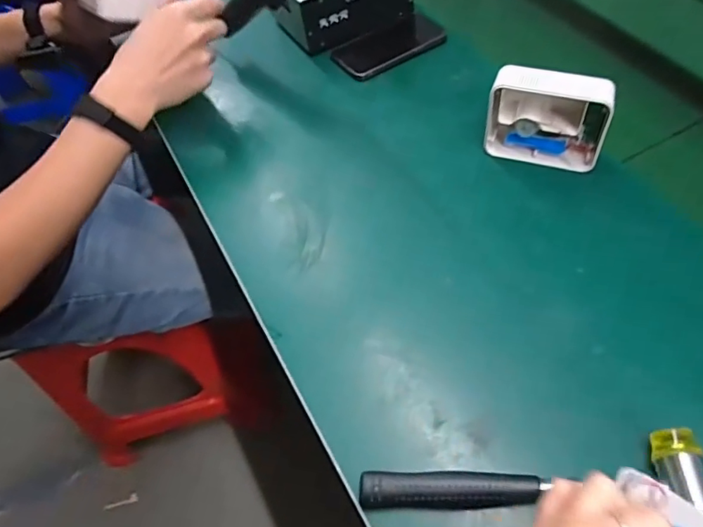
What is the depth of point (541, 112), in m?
0.544
